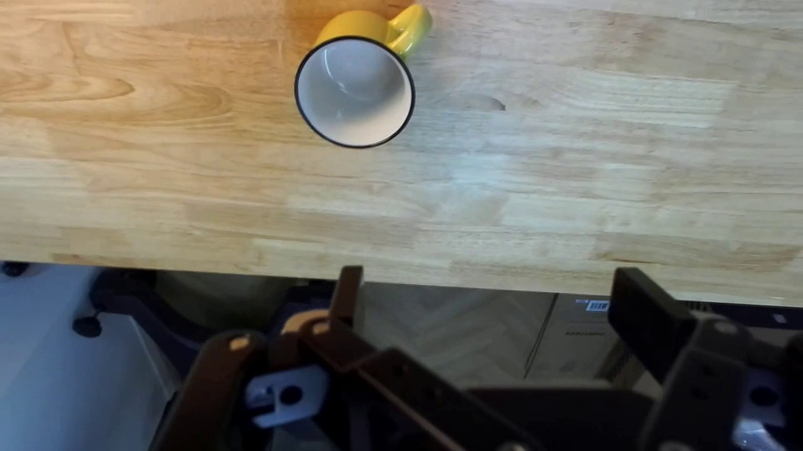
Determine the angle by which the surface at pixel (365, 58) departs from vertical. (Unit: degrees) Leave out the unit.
89
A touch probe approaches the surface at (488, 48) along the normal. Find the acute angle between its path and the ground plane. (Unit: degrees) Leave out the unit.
90
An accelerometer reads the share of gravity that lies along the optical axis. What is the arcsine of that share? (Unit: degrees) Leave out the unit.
48
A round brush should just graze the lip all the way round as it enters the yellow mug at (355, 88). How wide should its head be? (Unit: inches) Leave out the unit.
3
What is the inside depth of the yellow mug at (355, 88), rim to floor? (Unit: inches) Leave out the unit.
3
